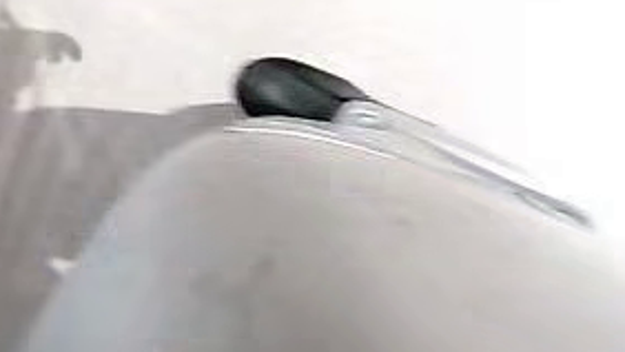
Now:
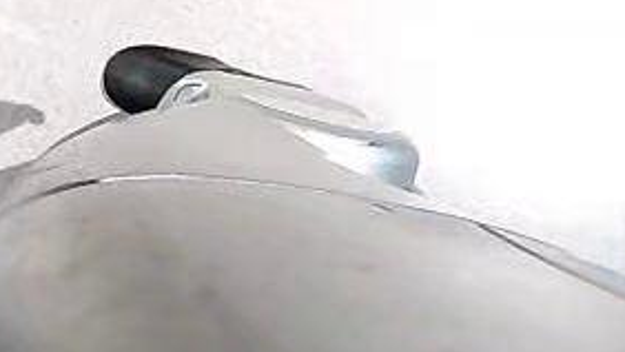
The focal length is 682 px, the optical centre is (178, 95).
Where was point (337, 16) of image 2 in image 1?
[493, 58]
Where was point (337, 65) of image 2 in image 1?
[483, 106]
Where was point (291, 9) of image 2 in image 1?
[446, 43]
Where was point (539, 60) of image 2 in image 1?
out of view
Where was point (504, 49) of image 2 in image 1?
out of view
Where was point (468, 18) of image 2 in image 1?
out of view
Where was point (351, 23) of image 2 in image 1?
[506, 67]
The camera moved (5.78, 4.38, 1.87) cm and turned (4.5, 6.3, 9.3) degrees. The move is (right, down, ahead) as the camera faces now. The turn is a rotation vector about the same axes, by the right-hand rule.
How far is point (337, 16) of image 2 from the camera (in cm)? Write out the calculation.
In image 1: (493, 58)
Lens distortion: small
Without the rotation = (493, 58) rotated by (-4.5, -6.3, -9.3) degrees = (400, 70)
Parallax in x = 400 − 337 = 63 px
Pixels from centre = 400 − 178 = 222 px
Depth = (focal length × move right − pixels from centre × move ahead) ÷ parallax = (682 × 5.78 − 222 × 1.87) ÷ 63 = (3941.96 − 415.14) ÷ 63 = 3526.82 ÷ 63 = 56.0 cm
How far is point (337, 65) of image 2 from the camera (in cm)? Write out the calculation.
In image 1: (483, 106)
Lens distortion: small
Without the rotation = (483, 106) rotated by (-4.5, -6.3, -9.3) degrees = (400, 116)
Parallax in x = 400 − 337 = 63 px
Pixels from centre = 400 − 178 = 222 px
Depth = (focal length × move right − pixels from centre × move ahead) ÷ parallax = (682 × 5.78 − 222 × 1.87) ÷ 63 = (3941.96 − 415.14) ÷ 63 = 3526.82 ÷ 63 = 56.0 cm
